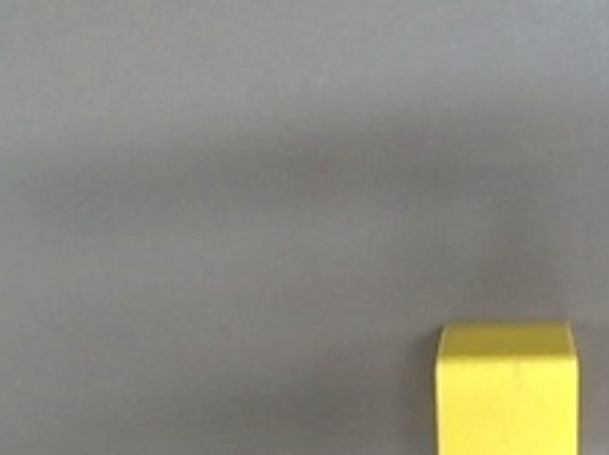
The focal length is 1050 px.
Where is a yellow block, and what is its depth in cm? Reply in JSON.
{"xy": [502, 375], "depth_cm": 36.9}
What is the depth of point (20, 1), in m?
0.39
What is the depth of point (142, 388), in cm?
42.7
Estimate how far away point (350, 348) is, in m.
0.42
